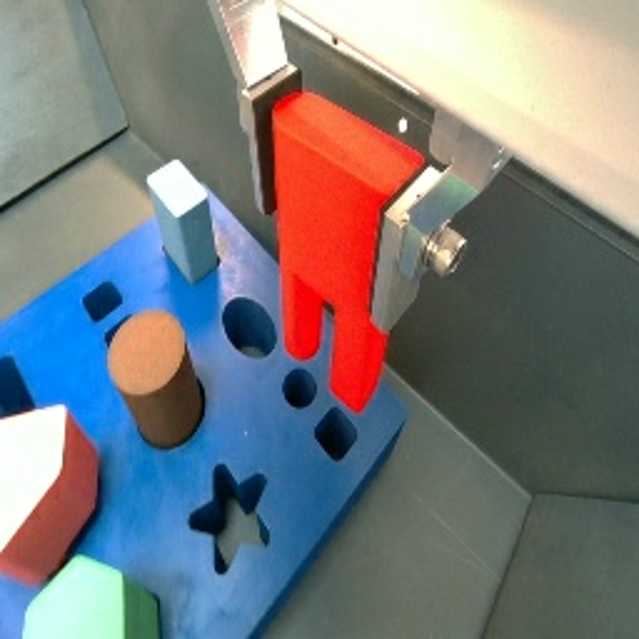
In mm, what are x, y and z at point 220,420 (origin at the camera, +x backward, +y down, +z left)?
(-244, 48, 57)

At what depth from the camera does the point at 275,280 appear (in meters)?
0.297

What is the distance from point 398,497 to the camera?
0.914ft

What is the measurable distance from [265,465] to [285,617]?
7.6cm

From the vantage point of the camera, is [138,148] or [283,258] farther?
[138,148]

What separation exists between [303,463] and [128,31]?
1.200 ft

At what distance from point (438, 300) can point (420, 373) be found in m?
0.051

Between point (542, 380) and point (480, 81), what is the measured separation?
229mm

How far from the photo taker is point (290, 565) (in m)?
0.209

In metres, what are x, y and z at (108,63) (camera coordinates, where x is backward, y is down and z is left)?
(-0.429, -0.214, 0.227)

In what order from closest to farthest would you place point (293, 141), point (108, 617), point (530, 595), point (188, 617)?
point (293, 141)
point (108, 617)
point (188, 617)
point (530, 595)

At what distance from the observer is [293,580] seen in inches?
8.47

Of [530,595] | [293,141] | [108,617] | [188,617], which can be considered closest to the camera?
[293,141]

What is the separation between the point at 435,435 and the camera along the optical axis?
301 mm

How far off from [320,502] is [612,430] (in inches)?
7.11

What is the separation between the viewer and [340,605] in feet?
0.808

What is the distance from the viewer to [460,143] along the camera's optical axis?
9.3 centimetres

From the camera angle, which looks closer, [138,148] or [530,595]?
[530,595]

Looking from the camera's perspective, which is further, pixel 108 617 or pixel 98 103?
pixel 98 103

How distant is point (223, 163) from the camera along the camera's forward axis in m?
0.372

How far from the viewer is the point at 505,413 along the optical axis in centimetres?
27.6

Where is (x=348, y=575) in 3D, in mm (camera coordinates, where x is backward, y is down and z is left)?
(-254, 126, -24)

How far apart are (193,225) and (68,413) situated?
0.118 m
